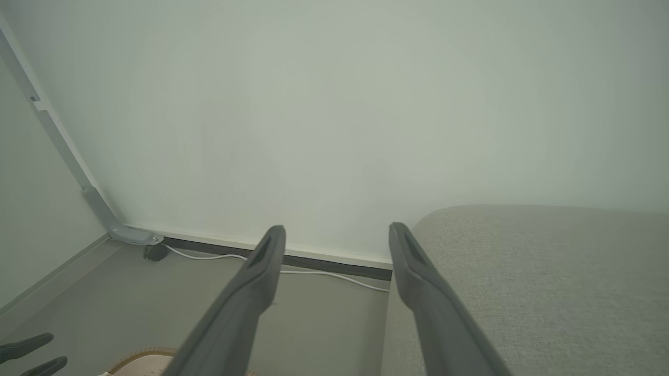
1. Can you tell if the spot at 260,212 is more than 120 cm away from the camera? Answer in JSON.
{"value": false}
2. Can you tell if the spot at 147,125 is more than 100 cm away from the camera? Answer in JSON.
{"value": false}
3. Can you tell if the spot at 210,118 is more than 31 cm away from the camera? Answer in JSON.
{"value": true}
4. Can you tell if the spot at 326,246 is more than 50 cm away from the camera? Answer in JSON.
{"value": true}
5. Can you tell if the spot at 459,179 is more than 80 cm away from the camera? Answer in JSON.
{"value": false}
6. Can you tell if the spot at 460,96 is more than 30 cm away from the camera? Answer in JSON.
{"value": true}
